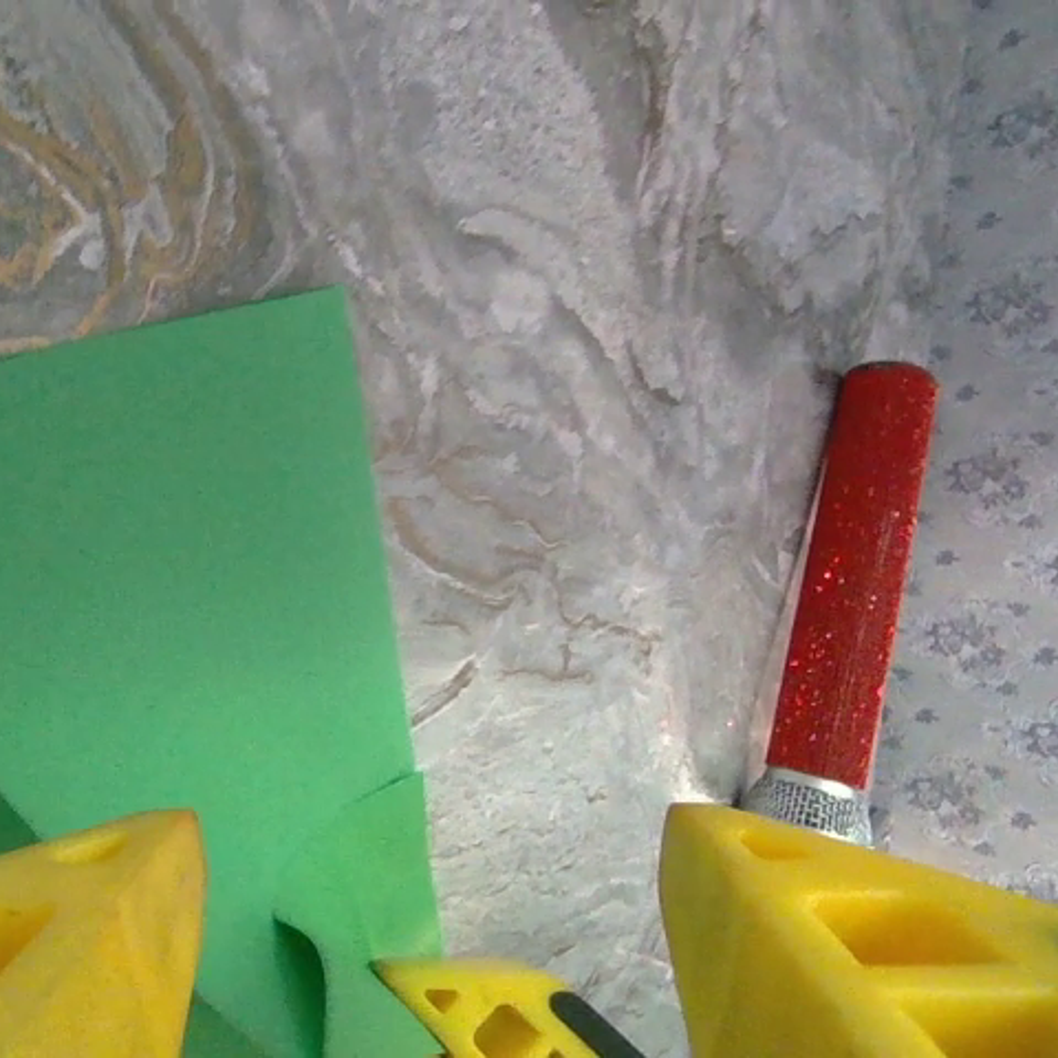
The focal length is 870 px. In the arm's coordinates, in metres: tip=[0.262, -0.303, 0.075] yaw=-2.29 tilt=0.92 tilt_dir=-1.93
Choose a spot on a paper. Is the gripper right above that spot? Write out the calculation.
Paper: pixel (104, 545)
Going straight down, the gripper lands at: (114, 719)
Offset right in the picture ≈ 0.000 m
Offset up in the picture ≈ 0.027 m
Picture right, in the arm's axes = (cos(yaw), sin(yaw)) = (cos(-2.29), sin(-2.29)) = (-0.659, -0.752)
Picture up, in the arm's axes = (-sin(yaw), cos(yaw)) = (0.752, -0.659)
Move = offset right × picture right + offset up × picture up = 0.000 × (-0.659, -0.752) + 0.027 × (0.752, -0.659) = (0.020, -0.018) m
Goal = tip + move = (0.262, -0.303) + (0.020, -0.018) = (0.282, -0.321) m
Length of the move = √(0.020² + (-0.018)²) = 0.027 m
Lined up (within 0.02 m)? 0.027 ≥ 0.02, so no
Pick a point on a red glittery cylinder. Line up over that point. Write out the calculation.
Red glittery cylinder: pixel (878, 441)
Going straight down, the gripper lands at: (114, 719)
Offset right in the picture ≈ 0.347 m
Offset up in the picture ≈ 0.024 m
Picture right, in the arm's axes = (cos(yaw), sin(yaw)) = (cos(-2.29), sin(-2.29)) = (-0.659, -0.752)
Picture up, in the arm's axes = (-sin(yaw), cos(yaw)) = (0.752, -0.659)
Move = offset right × picture right + offset up × picture up = 0.347 × (-0.659, -0.752) + 0.024 × (0.752, -0.659) = (-0.211, -0.277) m
Goal = tip + move = (0.262, -0.303) + (-0.211, -0.277) = (0.051, -0.580) m
Length of the move = √((-0.211)² + (-0.277)²) = 0.348 m
Lined up to begin with (within 0.02 m)? 0.348 ≥ 0.02, so no
